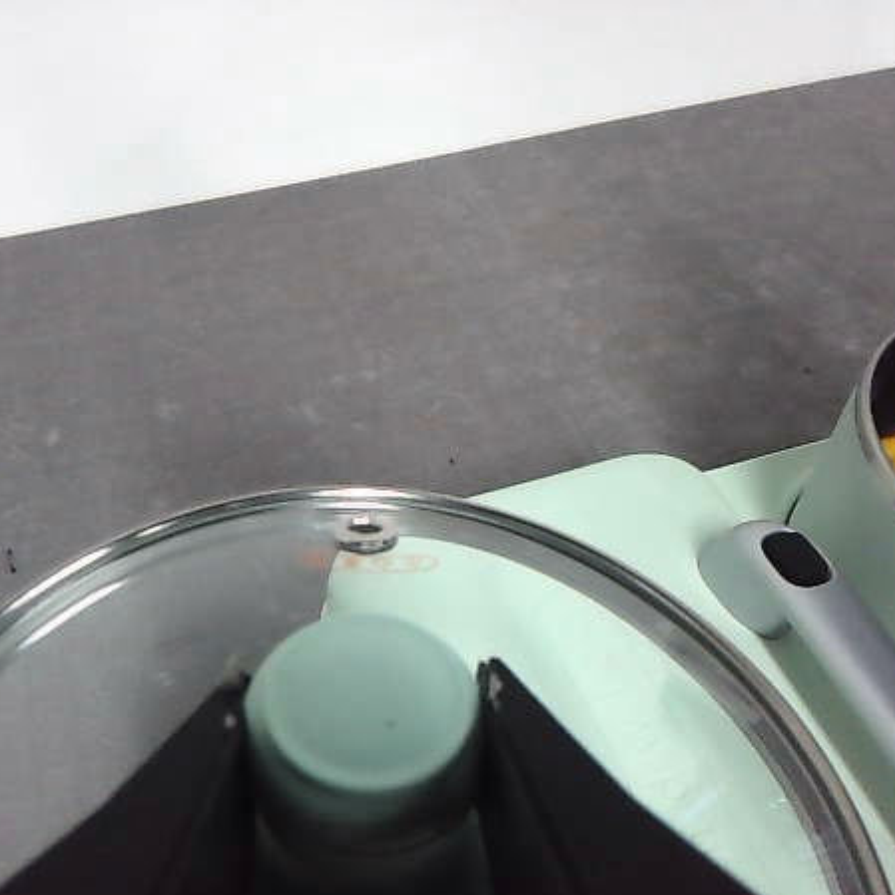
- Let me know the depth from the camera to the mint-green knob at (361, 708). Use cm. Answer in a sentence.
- Along the camera's viewing axis, the mint-green knob at (361, 708) is 10.6 cm out.
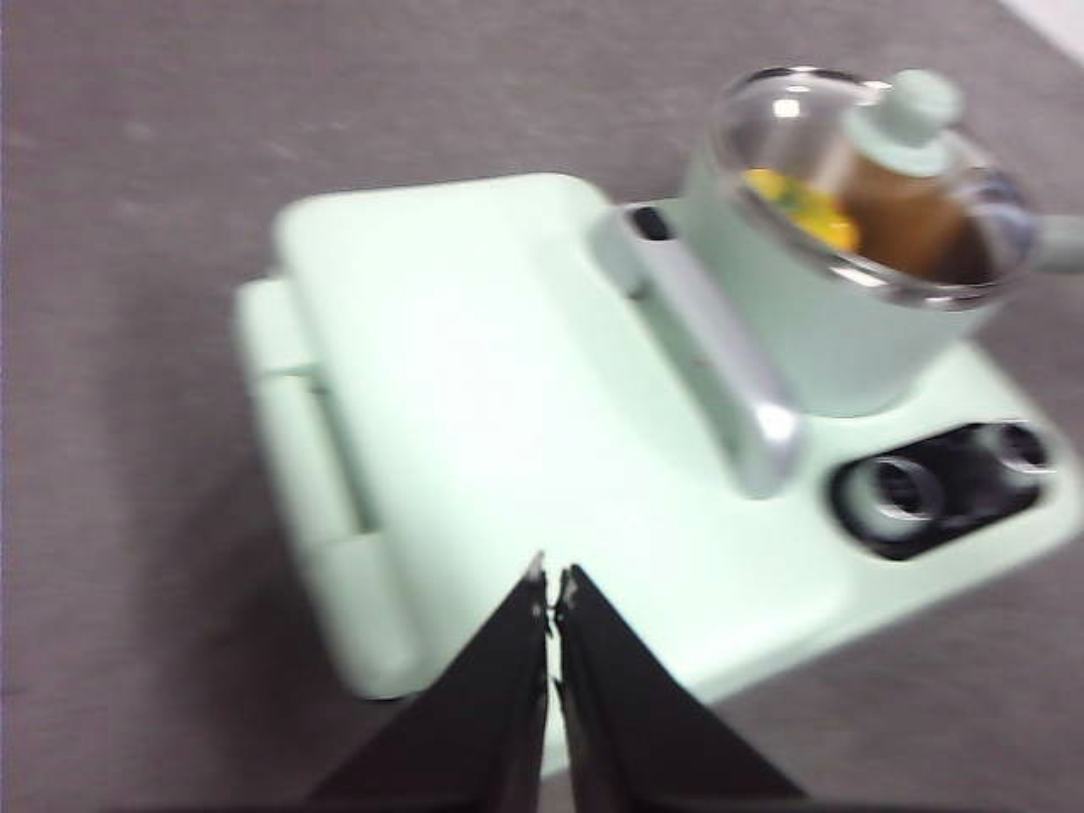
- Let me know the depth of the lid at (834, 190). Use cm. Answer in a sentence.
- Along the camera's viewing axis, the lid at (834, 190) is 39.5 cm out.
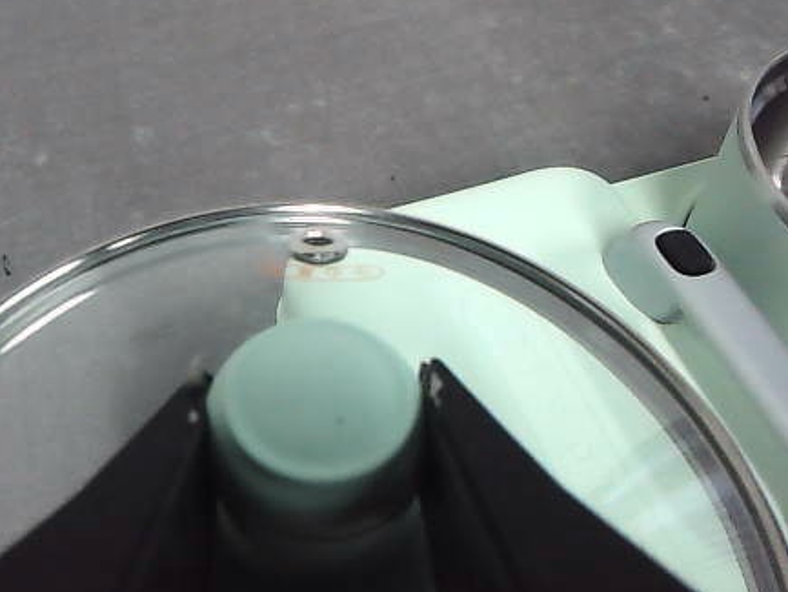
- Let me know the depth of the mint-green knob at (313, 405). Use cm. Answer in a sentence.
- Along the camera's viewing axis, the mint-green knob at (313, 405) is 10.5 cm out.
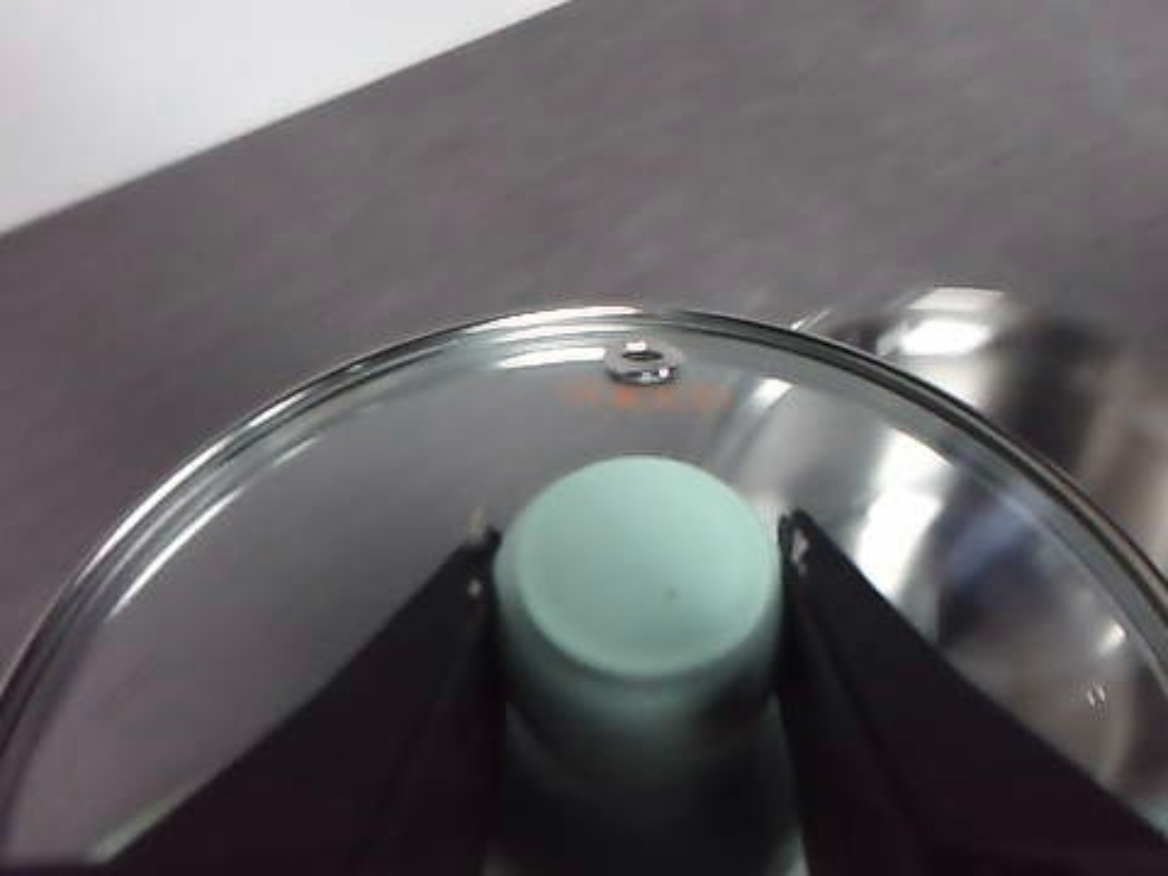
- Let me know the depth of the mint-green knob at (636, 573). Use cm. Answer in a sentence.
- Along the camera's viewing axis, the mint-green knob at (636, 573) is 10.7 cm out.
